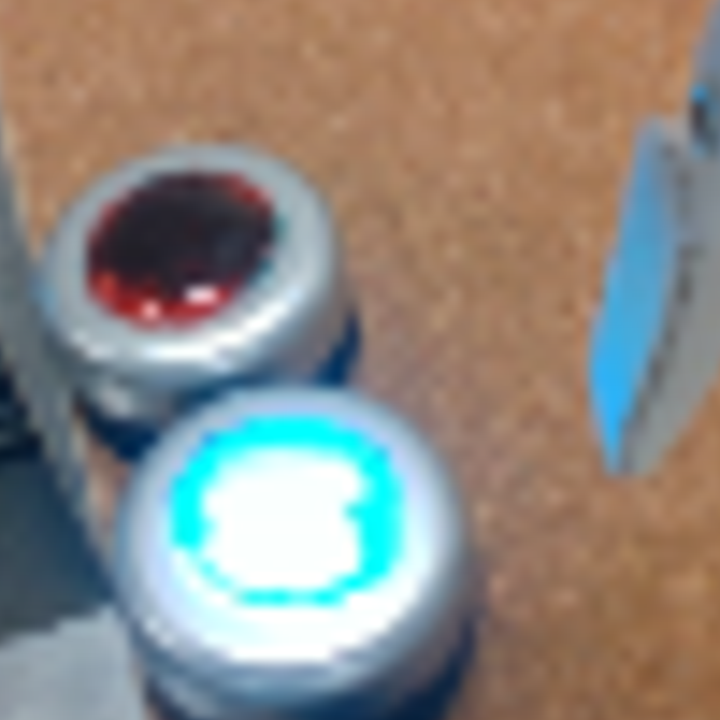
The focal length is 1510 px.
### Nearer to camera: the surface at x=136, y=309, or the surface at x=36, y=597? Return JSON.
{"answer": "surface at x=136, y=309"}

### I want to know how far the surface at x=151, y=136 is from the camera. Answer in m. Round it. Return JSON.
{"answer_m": 0.40}

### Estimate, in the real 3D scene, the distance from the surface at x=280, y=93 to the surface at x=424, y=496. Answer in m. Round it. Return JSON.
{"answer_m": 0.17}

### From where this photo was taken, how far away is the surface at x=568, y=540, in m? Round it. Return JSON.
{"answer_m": 0.32}

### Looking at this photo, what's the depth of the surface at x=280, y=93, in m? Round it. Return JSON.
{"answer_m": 0.41}

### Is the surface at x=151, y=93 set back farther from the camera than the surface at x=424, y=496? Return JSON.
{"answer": true}

